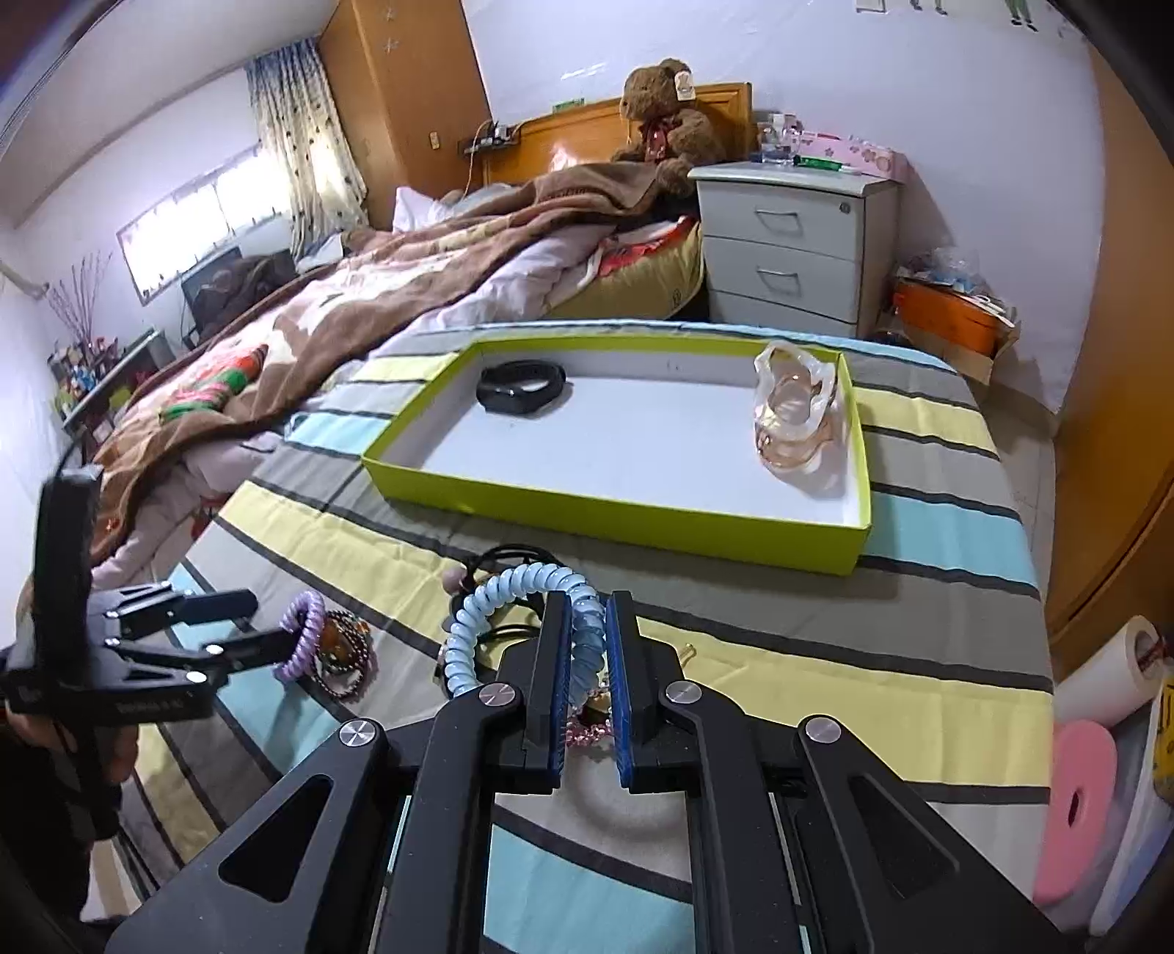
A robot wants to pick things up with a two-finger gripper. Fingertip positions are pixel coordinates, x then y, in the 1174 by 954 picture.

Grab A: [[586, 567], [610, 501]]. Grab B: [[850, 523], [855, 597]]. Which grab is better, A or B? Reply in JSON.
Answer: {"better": "A", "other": "finger_hits_object"}

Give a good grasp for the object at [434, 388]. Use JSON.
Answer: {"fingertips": [[729, 432], [874, 439]]}

